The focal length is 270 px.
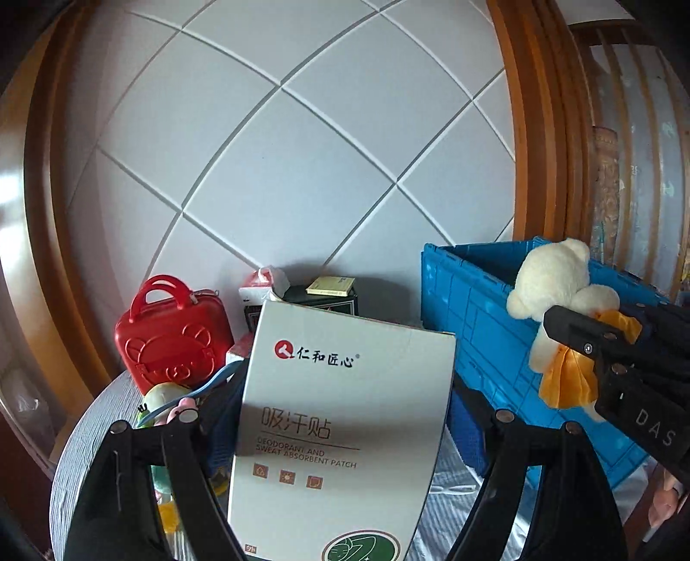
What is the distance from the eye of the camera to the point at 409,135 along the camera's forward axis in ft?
2.181

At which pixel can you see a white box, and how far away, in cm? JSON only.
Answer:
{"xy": [340, 423], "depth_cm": 9.0}

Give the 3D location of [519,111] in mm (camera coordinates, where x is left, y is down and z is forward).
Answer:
(-575, -581, 576)

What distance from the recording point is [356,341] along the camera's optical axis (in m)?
0.100

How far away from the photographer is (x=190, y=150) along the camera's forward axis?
0.509m

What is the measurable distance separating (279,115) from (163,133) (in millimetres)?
309

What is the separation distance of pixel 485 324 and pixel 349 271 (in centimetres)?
46.6

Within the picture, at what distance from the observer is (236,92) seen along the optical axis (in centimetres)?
48.5

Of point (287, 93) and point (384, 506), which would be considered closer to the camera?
point (384, 506)

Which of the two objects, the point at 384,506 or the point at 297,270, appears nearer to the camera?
the point at 384,506

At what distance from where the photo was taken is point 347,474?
8.3 cm

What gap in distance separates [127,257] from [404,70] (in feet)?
3.216

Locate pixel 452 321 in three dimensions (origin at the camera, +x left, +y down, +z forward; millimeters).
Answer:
(-213, 62, 486)

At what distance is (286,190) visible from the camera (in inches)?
25.23

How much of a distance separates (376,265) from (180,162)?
63.1cm

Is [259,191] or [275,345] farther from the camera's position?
[259,191]

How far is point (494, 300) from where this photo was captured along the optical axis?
353 millimetres

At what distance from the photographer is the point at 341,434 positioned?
3.48 inches
